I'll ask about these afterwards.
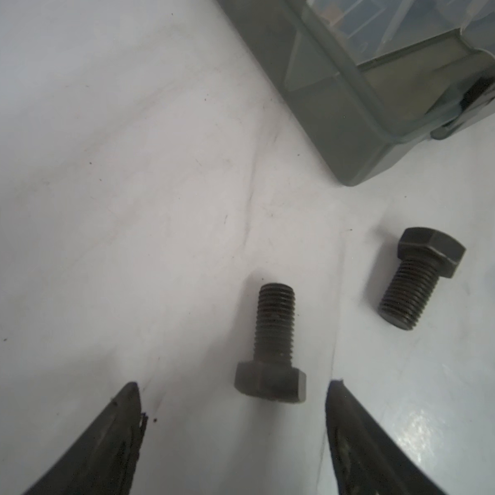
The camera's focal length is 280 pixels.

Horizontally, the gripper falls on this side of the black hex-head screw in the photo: left
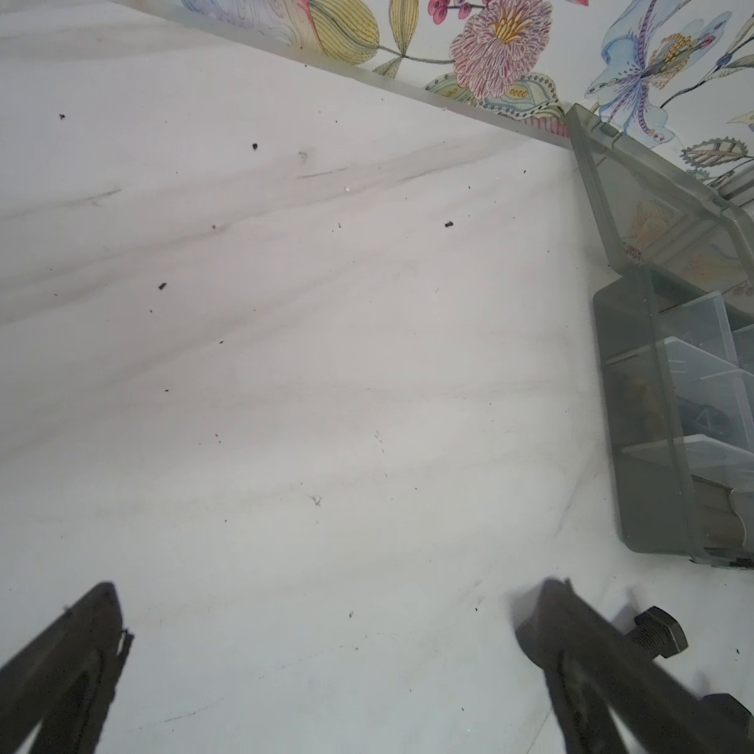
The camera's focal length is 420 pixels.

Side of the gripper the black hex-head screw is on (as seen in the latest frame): right
